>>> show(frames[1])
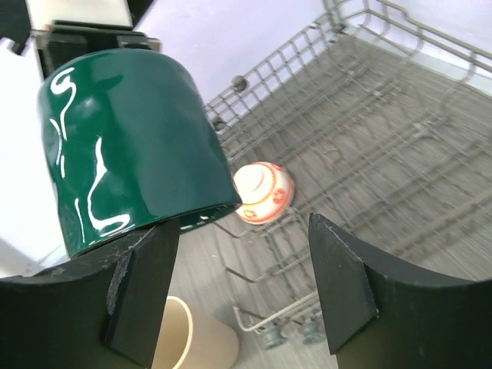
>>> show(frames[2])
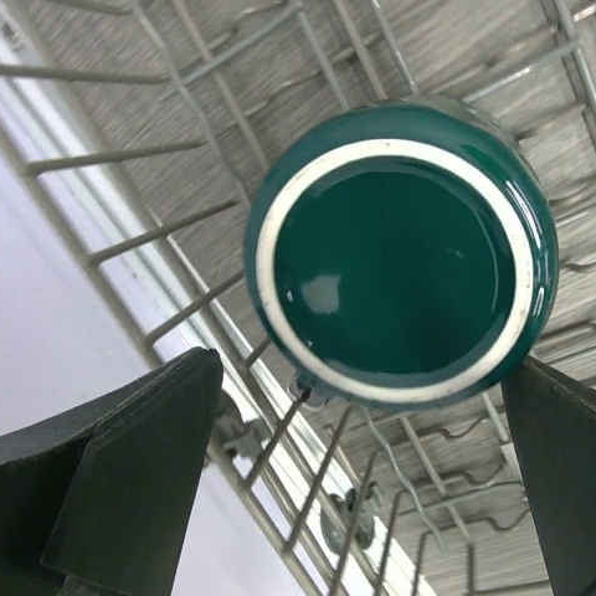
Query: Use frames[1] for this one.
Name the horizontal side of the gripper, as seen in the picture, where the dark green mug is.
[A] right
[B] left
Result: [B] left
